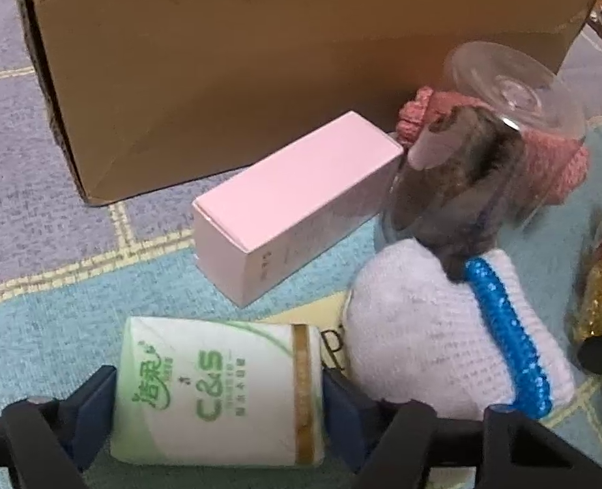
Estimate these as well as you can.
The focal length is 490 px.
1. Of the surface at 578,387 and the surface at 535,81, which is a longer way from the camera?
the surface at 578,387
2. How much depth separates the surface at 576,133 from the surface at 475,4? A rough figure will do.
5 cm
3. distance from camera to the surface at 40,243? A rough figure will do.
18 cm
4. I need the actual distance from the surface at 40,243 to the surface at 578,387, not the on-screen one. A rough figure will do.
23 cm
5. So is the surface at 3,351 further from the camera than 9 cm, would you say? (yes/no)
yes
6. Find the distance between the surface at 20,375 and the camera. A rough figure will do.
14 cm
